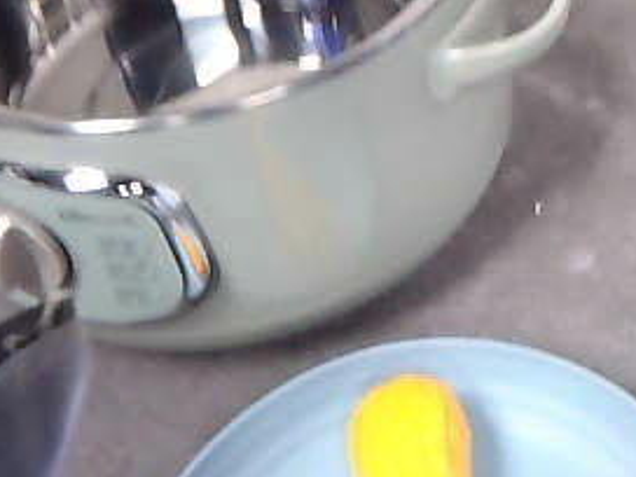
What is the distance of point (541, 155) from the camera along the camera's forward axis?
48.0 centimetres

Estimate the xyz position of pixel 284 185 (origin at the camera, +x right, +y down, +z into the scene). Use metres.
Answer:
(-0.011, -0.018, 0.356)

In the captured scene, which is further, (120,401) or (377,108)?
(120,401)

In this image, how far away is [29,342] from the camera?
0.119 m

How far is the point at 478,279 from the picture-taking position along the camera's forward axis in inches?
17.36

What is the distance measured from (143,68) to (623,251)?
9.24 inches

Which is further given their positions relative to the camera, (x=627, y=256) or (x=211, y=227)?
(x=627, y=256)

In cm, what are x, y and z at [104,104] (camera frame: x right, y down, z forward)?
(-9.6, -6.1, 48.9)

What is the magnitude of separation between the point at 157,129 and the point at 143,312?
0.253ft

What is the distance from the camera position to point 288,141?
0.346 m

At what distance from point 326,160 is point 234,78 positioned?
0.172 metres

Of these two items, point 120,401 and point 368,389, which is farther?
point 120,401

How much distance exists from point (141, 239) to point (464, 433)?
126 millimetres

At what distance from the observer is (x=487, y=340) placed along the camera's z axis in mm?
421

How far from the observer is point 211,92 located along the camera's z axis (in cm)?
51.1

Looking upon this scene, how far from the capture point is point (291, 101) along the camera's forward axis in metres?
0.338

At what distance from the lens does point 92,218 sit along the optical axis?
35.5 cm

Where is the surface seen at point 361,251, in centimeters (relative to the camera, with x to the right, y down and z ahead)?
(1.6, 0.5, 39.1)

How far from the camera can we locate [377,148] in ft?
1.197

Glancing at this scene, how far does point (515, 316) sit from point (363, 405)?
8.6 centimetres

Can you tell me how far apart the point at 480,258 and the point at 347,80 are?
0.448 feet

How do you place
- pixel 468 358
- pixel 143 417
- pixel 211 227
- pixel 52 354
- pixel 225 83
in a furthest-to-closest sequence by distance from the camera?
pixel 225 83
pixel 143 417
pixel 468 358
pixel 211 227
pixel 52 354

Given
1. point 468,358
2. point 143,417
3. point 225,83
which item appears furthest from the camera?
point 225,83
